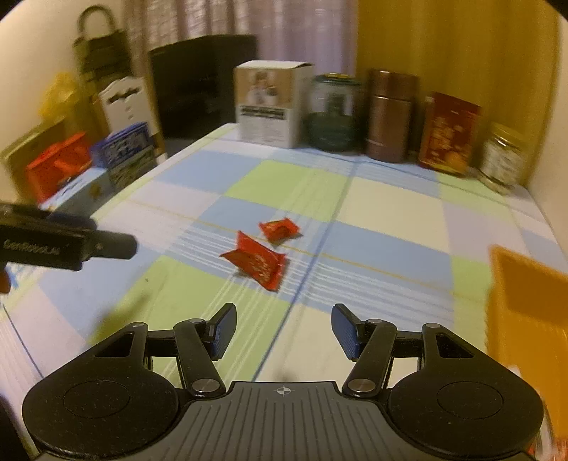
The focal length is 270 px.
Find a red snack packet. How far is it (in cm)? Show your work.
Pixel: (265, 265)
Endpoints: (236, 244), (282, 276)
Size in pixels = sqrt((282 - 236)**2 + (276 - 244)**2) = 56 px
Actual size ~ 6.0 cm
Depth = focal length * actual size / size in pixels = 270 * 6.0 / 56 = 28.9 cm
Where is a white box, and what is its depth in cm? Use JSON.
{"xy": [271, 90], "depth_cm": 47.6}
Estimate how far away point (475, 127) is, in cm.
38.8
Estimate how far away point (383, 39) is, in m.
0.418
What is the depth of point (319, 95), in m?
0.481
